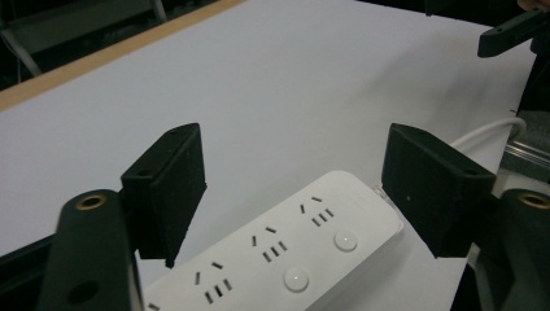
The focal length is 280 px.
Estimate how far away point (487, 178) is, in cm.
7.3
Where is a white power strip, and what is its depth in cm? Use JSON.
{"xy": [287, 261], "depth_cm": 17.8}
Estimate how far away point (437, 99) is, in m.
0.33
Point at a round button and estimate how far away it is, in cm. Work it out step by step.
Pixel: (296, 277)
Endpoints: (284, 279), (308, 279)
Span in the image = 308 - 284 = 24 px
Actual span ~ 1.4 cm
Distance = focal length * actual span / span in the image = 280 * 1.4 / 24 = 16.3 cm
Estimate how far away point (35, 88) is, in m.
0.39
